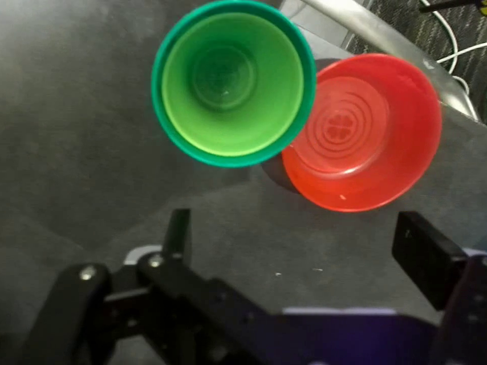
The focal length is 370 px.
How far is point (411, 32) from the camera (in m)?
1.163
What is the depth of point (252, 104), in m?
0.272
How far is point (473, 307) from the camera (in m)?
0.087
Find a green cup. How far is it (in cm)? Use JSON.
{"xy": [233, 80], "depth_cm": 28.3}
